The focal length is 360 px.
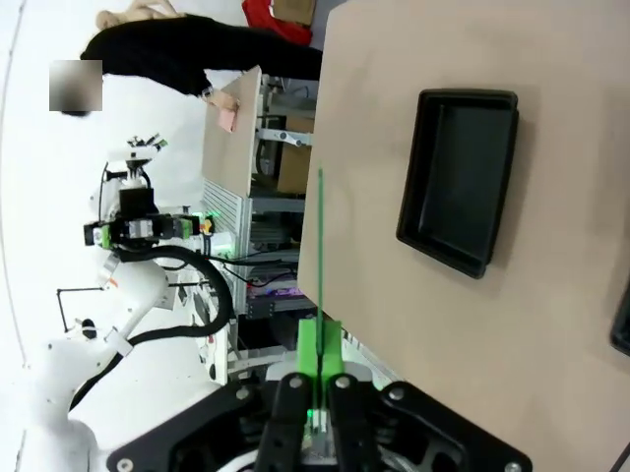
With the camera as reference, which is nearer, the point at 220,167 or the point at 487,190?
the point at 487,190

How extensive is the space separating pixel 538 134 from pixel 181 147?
10.298ft

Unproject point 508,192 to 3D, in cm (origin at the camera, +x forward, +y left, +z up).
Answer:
(32.2, -19.9, 5.6)

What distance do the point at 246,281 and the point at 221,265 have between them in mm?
151

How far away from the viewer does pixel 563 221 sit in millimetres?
268

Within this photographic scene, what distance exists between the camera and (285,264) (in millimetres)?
1855

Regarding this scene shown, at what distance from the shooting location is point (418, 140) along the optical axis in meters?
0.396

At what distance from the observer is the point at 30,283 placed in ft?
8.213

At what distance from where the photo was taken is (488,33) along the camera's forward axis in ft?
1.034

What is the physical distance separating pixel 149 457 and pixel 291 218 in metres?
2.192

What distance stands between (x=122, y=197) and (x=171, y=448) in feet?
1.429

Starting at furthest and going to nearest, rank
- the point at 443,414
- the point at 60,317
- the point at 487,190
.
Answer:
the point at 60,317 > the point at 487,190 > the point at 443,414

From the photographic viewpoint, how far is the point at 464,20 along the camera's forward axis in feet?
1.121

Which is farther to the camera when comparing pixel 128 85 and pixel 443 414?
pixel 128 85

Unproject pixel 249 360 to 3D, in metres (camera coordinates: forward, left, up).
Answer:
(1.928, 0.376, -0.656)

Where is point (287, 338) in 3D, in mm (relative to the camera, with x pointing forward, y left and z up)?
(2342, 185, -631)

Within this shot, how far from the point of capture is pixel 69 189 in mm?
2549

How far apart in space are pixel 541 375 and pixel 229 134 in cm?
181.0

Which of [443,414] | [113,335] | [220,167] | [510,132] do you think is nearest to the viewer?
[443,414]

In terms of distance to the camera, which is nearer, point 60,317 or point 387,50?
point 387,50

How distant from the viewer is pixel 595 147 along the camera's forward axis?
23.2 centimetres

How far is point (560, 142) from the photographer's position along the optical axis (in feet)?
0.866

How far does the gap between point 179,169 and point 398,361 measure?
2996mm
